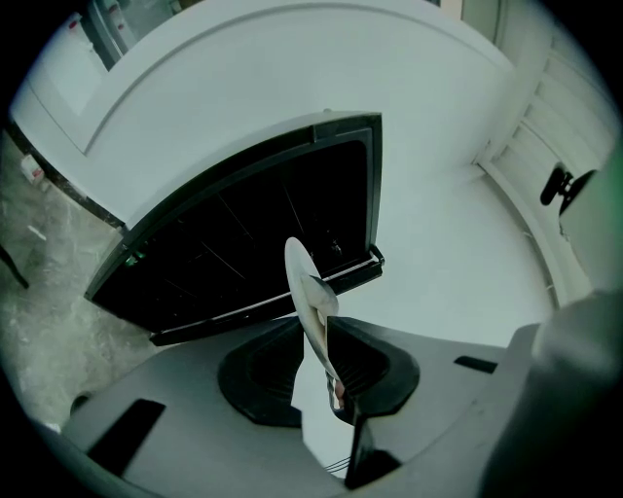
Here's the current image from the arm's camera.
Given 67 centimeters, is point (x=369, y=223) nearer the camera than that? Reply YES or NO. YES.
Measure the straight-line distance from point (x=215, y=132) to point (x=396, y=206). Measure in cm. ~101.0 centimeters.
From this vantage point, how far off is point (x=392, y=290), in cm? ~71.0 centimeters.
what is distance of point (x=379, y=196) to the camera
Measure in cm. ~27.3 centimeters.
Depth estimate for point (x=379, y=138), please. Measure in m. ~0.187 meters.
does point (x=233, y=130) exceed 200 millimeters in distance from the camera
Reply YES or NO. YES.
